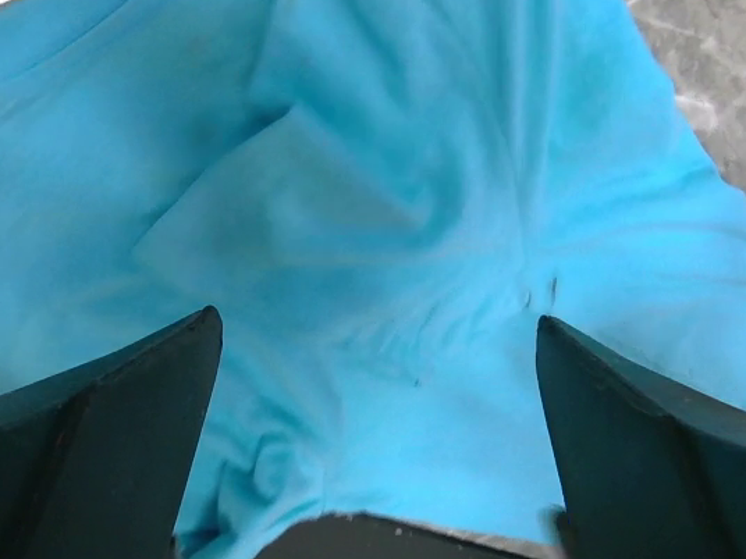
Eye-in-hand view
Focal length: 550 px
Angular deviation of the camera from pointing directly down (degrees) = 40
